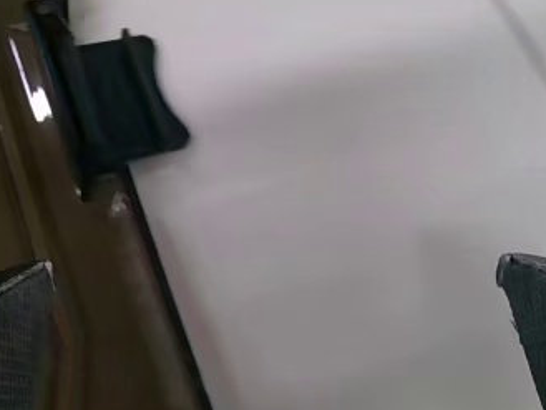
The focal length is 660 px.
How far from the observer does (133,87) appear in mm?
162

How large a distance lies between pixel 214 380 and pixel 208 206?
0.134ft

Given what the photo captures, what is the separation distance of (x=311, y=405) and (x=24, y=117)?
93 millimetres

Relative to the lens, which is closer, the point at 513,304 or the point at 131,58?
the point at 513,304

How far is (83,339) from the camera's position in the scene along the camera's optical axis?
0.427 ft

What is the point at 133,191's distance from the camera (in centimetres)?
14.9

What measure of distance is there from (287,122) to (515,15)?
8.8cm

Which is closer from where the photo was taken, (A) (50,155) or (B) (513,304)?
(B) (513,304)

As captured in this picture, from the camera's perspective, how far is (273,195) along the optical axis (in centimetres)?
15.7

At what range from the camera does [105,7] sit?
172mm

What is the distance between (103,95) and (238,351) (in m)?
0.070

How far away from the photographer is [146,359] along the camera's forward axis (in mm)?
132

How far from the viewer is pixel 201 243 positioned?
14.8 cm

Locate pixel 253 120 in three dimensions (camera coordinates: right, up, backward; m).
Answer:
(-0.005, 0.021, -0.166)

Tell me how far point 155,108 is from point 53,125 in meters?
0.025

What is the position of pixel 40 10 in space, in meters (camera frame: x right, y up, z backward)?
(-0.059, 0.050, -0.164)

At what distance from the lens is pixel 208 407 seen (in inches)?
5.09

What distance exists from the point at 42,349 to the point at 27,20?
0.336ft

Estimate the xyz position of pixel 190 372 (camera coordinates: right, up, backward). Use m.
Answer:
(-0.017, -0.034, -0.132)

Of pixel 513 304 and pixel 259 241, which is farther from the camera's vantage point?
pixel 259 241

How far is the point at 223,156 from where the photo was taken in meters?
0.159
